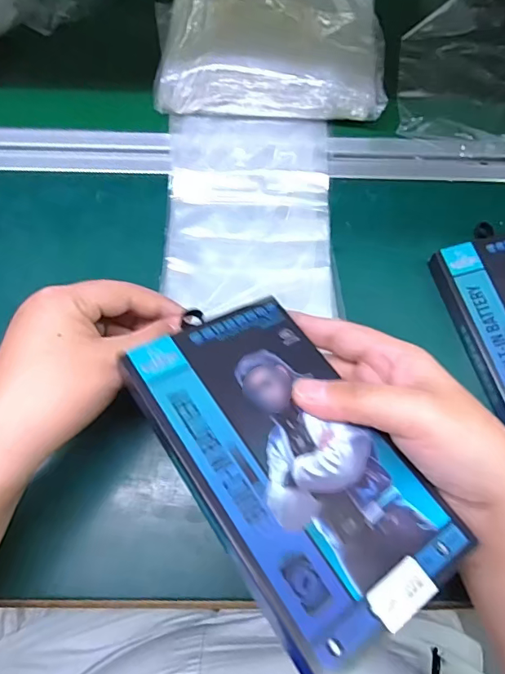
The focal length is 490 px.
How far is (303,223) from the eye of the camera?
0.36 m

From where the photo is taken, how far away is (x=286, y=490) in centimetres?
21.2

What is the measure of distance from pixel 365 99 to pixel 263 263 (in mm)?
155

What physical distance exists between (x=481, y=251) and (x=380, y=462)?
189mm

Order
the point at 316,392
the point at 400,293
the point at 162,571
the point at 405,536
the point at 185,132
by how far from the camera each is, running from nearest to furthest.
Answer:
the point at 405,536 < the point at 316,392 < the point at 162,571 < the point at 400,293 < the point at 185,132

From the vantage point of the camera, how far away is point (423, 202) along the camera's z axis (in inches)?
14.89

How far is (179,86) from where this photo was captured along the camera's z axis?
1.226ft

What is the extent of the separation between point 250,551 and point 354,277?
8.56 inches

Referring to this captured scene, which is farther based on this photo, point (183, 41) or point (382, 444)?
point (183, 41)

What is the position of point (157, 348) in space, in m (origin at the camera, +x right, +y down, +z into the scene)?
(-0.047, 0.006, 0.246)

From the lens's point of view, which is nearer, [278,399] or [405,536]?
[405,536]

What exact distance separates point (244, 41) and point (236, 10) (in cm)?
3.0

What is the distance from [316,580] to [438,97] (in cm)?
39.6

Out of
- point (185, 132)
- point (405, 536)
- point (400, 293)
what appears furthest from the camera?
point (185, 132)

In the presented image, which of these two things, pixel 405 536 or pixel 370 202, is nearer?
pixel 405 536

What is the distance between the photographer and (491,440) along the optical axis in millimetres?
218

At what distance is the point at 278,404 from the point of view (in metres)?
0.24

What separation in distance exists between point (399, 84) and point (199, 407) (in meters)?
0.35

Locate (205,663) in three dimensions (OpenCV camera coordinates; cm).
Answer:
(-2.9, 20.8, 30.9)

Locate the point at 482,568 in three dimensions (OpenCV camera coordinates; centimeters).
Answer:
(11.3, 11.3, 23.3)

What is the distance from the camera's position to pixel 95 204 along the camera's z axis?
1.226 ft

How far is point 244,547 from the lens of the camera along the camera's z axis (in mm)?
196

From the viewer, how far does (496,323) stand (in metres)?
0.32
